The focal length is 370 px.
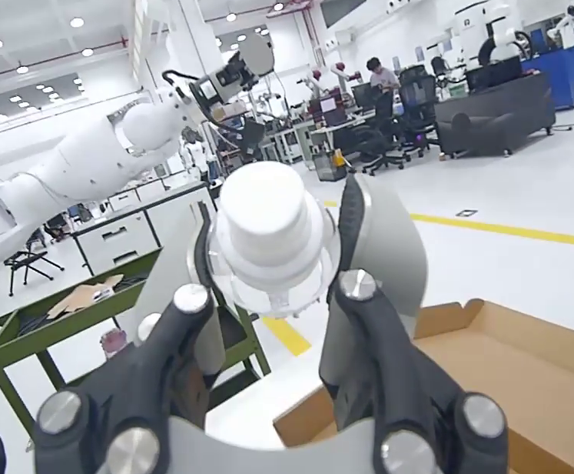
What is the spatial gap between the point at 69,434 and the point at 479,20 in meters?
4.003

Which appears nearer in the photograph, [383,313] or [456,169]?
[383,313]

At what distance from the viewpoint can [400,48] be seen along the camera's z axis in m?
6.078

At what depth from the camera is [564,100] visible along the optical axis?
3.673 m

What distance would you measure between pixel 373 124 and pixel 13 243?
169.30 inches

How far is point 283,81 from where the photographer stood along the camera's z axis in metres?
6.428

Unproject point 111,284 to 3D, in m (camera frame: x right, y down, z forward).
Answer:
(-0.569, 0.148, 1.186)

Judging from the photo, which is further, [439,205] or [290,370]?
[439,205]

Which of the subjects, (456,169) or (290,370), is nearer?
(290,370)

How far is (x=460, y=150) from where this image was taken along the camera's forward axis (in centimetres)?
352.1

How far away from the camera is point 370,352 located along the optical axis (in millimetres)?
79

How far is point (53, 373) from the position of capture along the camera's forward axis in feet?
4.169

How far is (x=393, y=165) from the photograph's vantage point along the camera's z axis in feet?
14.395

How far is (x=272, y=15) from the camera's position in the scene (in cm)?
652.7

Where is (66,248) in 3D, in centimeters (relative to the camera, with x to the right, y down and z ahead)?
(-310.2, 14.4, 508.2)

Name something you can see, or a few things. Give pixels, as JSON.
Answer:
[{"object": "white bottle", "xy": [266, 231]}]

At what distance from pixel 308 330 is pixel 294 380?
122.8 centimetres

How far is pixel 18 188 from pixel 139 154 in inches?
7.26
